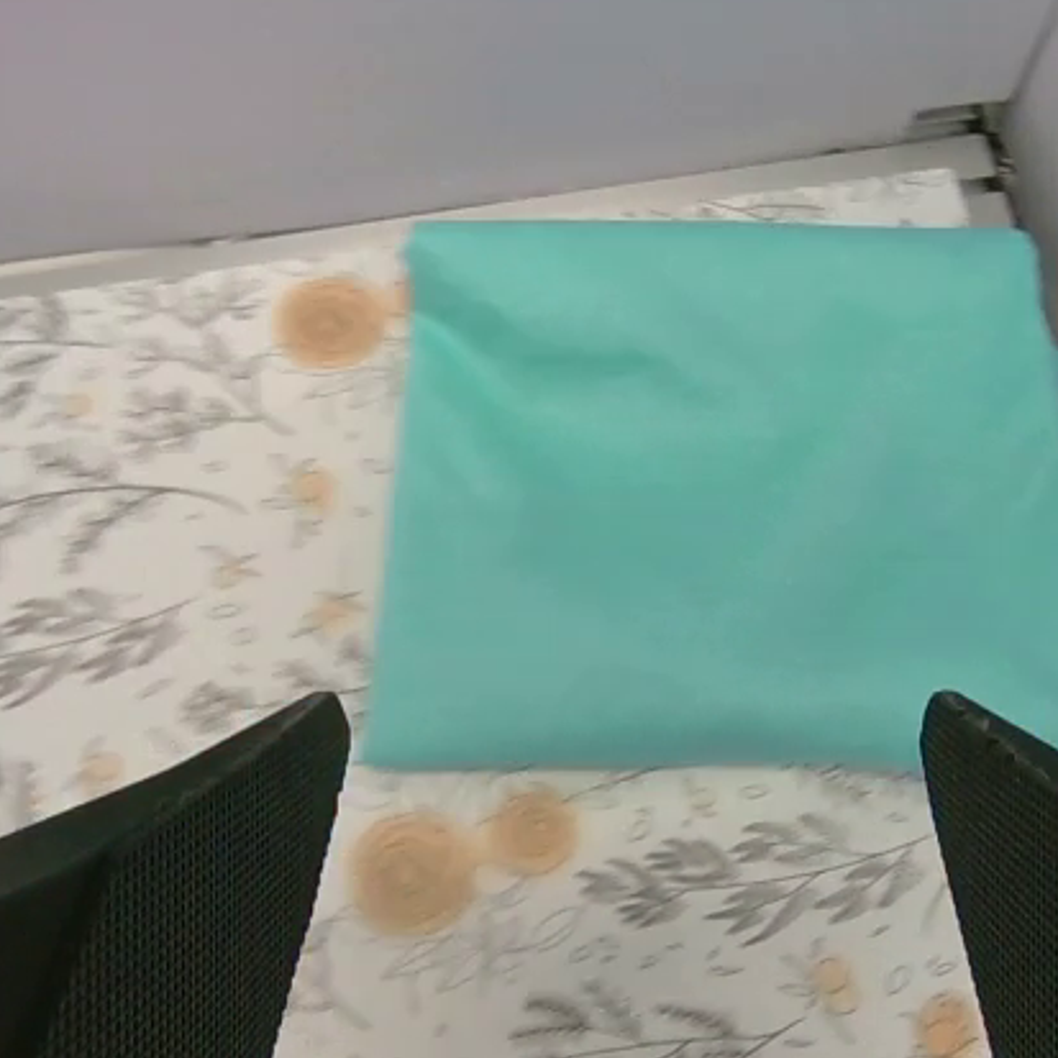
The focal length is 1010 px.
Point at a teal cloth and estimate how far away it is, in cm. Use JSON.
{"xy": [746, 485], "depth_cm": 32.8}
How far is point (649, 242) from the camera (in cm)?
34.2
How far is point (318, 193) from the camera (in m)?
0.387
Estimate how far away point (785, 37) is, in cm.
35.8
